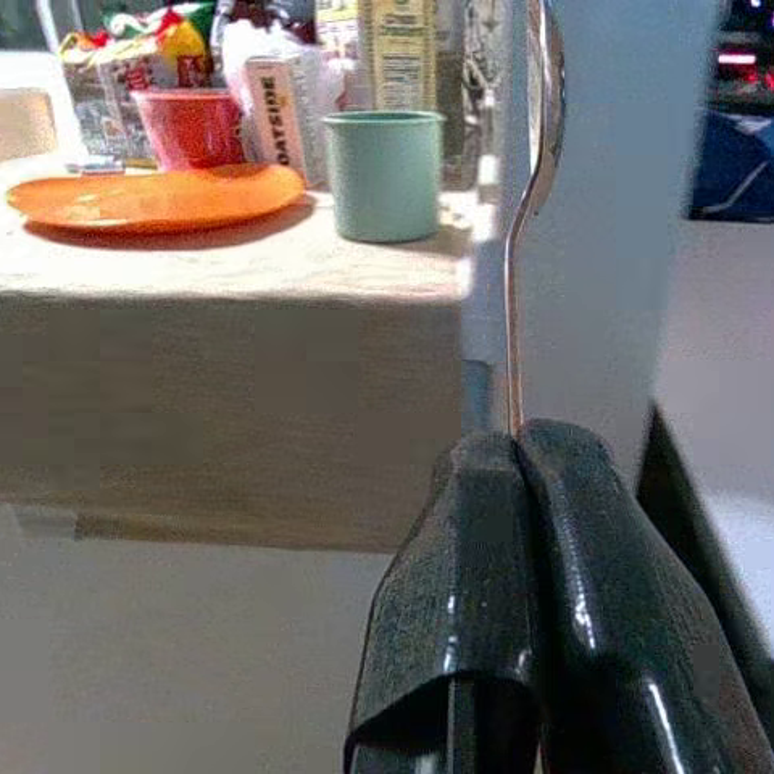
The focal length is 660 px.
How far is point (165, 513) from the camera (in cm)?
41.1
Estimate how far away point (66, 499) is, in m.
0.408
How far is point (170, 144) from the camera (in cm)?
62.3
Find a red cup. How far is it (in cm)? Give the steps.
Location: (192, 128)
Endpoints: (147, 130), (239, 125)
Apparent size = sqrt((239 - 147)**2 + (130 - 125)**2) = 92 px
Physical size ~ 8.8 cm
Distance from the camera = focal length * physical size / apparent size = 660 * 8.8 / 92 = 63.1 cm
